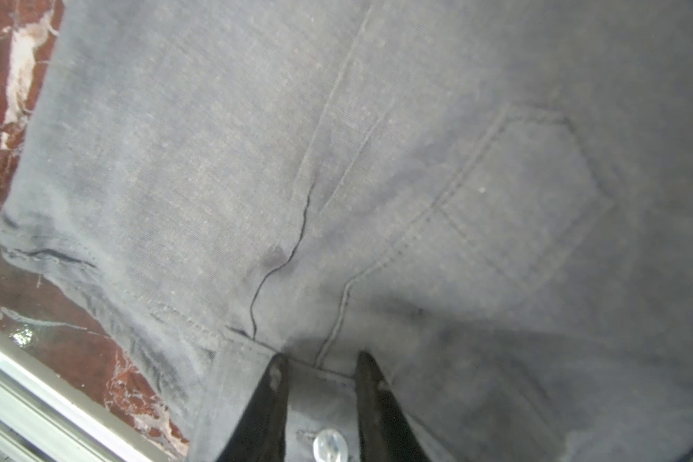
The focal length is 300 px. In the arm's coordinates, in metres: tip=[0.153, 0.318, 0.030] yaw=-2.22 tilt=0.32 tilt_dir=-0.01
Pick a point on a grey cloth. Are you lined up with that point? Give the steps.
Grey cloth: pixel (411, 143)
Going straight down, the gripper lands at: (318, 351)
Error right in the picture ≈ 0.027 m
Error up in the picture ≈ 0.064 m
Picture right, in the arm's axes = (cos(yaw), sin(yaw)) = (cos(-2.22), sin(-2.22)) = (-0.605, -0.797)
Picture up, in the arm's axes = (-sin(yaw), cos(yaw)) = (0.797, -0.605)
Move = error right * picture right + error up * picture up = 0.027 * (-0.605, -0.797) + 0.064 * (0.797, -0.605) = (0.035, -0.060) m
Target = tip + move = (0.153, 0.318) + (0.035, -0.060) = (0.188, 0.258) m
Length of the move = sqrt(0.035^2 + (-0.060)^2) = 0.069 m
Lined up (within 0.02 m)? 0.069 >= 0.02, so no
